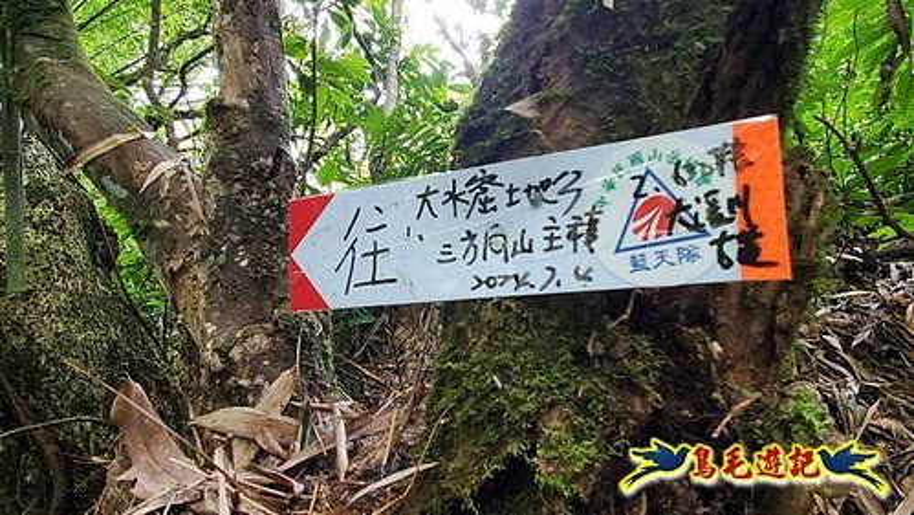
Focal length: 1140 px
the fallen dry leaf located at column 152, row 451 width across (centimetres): 4.4
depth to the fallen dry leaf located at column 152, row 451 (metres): 0.743
